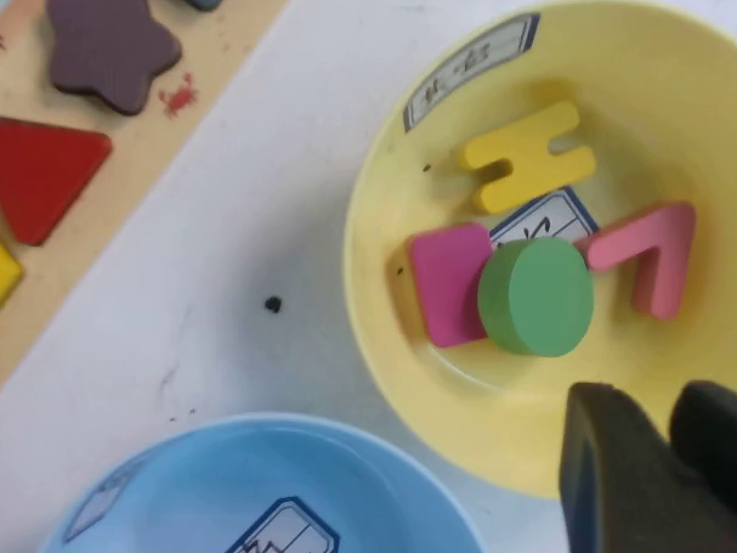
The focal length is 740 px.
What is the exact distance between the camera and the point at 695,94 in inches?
8.03

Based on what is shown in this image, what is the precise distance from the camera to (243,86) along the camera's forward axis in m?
0.224

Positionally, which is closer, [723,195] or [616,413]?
[616,413]

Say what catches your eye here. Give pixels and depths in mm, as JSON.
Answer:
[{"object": "yellow bowl", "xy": [385, 190], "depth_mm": 213}]

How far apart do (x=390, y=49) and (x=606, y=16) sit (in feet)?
0.219

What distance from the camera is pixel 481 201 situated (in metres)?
0.220

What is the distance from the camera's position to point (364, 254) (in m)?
0.208

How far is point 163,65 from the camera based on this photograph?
0.214 meters

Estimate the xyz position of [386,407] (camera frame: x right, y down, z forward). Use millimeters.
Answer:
(6, 42, 233)

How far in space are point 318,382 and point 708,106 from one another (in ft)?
0.452

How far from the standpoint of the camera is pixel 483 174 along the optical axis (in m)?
0.229

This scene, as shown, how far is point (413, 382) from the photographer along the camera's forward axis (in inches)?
8.39

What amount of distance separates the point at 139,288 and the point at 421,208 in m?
0.090

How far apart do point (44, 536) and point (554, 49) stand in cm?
20.8

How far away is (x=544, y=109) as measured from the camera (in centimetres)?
21.9

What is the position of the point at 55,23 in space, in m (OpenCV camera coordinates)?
(-0.088, -0.071, 0.211)

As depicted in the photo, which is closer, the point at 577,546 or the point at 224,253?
the point at 577,546

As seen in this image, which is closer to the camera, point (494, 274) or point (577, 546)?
point (577, 546)
